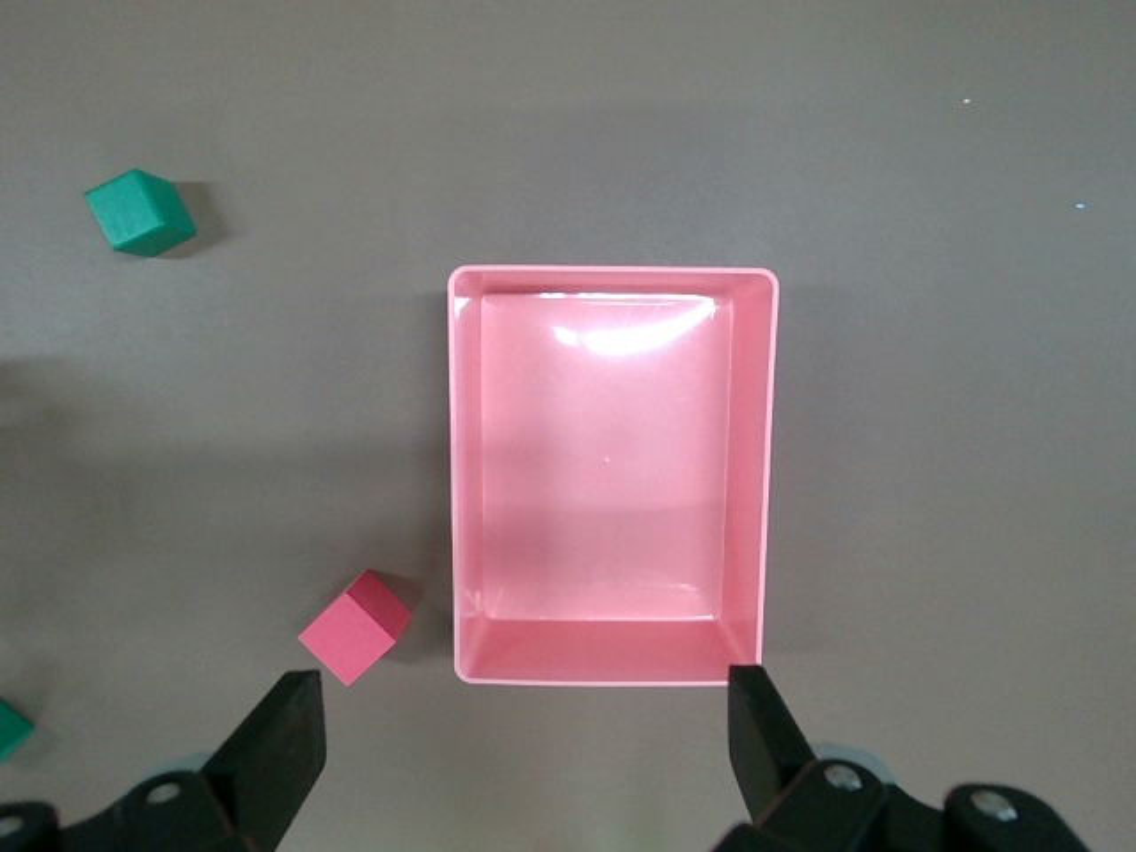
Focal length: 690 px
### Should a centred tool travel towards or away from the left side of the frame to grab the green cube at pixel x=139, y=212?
towards

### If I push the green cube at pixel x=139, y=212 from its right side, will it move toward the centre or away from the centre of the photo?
away from the centre

